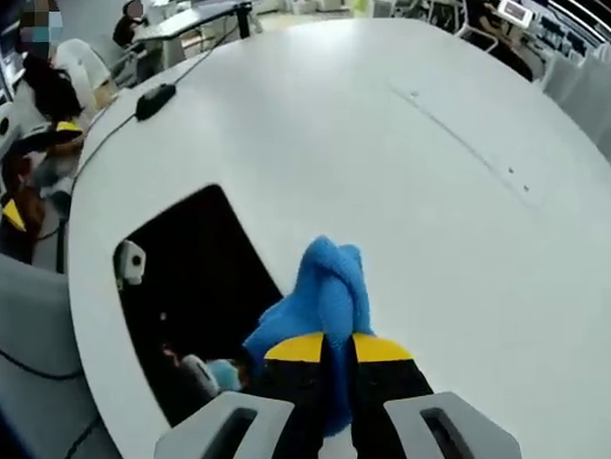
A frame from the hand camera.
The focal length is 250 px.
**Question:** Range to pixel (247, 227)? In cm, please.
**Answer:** The camera is 23.0 centimetres from pixel (247, 227).

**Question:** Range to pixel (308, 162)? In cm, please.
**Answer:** The camera is 26.6 centimetres from pixel (308, 162).

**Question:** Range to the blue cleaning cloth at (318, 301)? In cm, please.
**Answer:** The camera is 12.0 centimetres from the blue cleaning cloth at (318, 301).

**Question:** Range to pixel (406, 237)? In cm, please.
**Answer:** The camera is 21.6 centimetres from pixel (406, 237).

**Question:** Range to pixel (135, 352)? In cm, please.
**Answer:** The camera is 17.2 centimetres from pixel (135, 352).

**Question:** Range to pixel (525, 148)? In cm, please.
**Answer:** The camera is 27.4 centimetres from pixel (525, 148).

